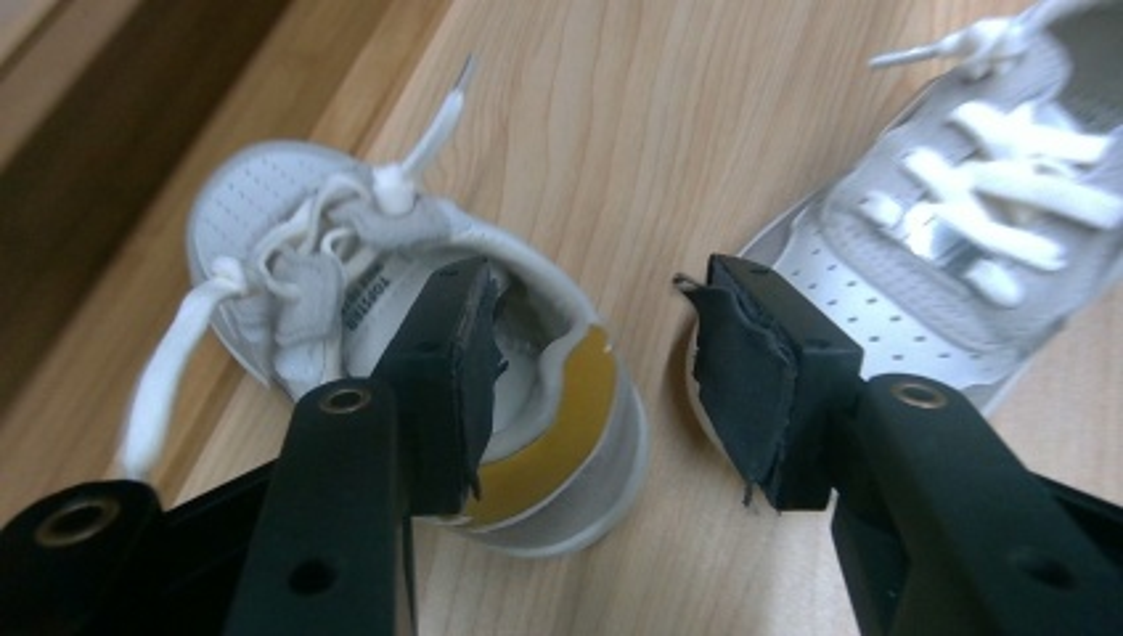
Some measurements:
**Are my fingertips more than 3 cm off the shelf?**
yes

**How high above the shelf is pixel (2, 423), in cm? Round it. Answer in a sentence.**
Its height is 0 cm.

